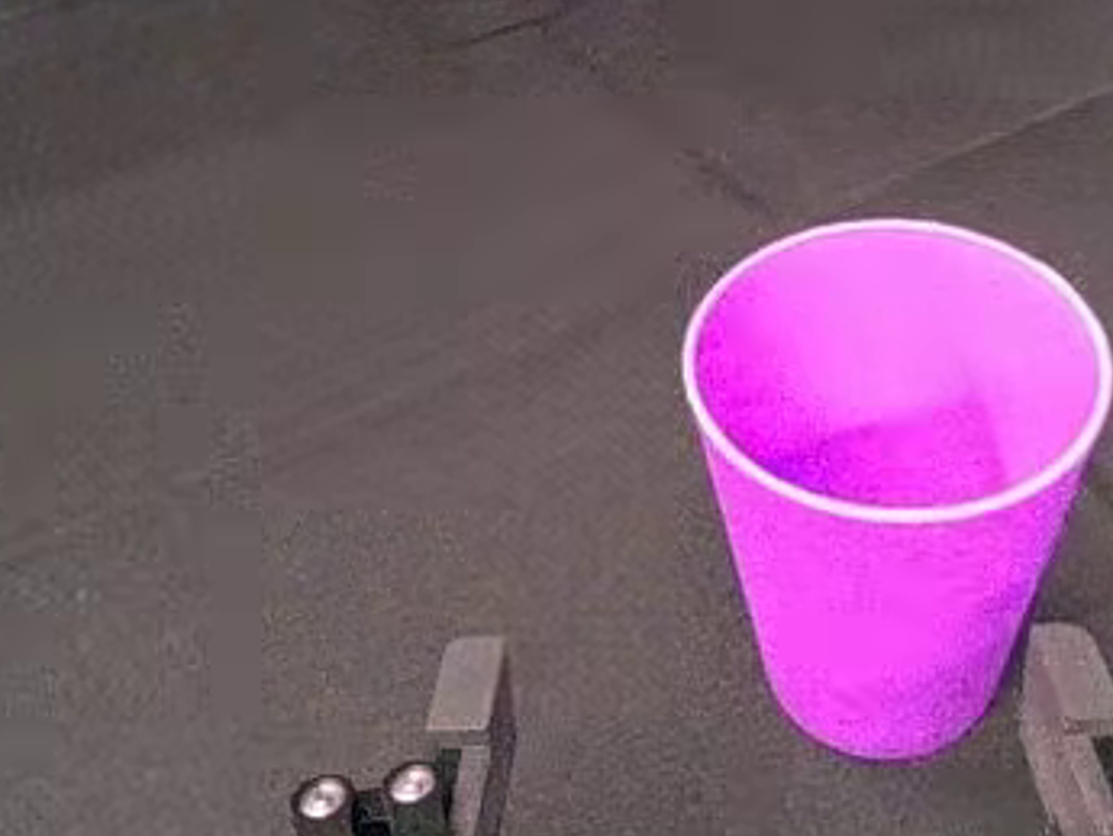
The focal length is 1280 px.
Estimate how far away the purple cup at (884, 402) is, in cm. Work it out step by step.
True size ~ 8.7 cm
Opposite edges: (772, 688), (953, 229)
Size in pixels = sqrt((953 - 772)**2 + (688 - 229)**2) = 493 px
Distance = focal length * true size / size in pixels = 1280 * 8.7 / 493 = 22.6 cm
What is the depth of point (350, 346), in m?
0.322
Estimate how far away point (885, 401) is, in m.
0.232
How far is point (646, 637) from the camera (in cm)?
25.1
